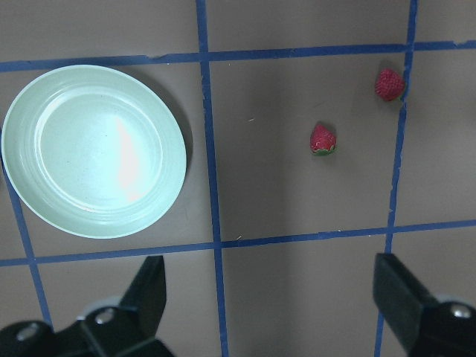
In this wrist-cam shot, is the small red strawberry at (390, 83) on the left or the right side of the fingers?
Right.

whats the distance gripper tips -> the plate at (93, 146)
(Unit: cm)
Roughly 31.7 centimetres.

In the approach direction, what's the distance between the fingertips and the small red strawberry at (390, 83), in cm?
Roughly 26.0 centimetres.

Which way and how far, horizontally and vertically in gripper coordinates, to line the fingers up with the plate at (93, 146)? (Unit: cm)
Left by 19.2 centimetres, then up by 2.2 centimetres.

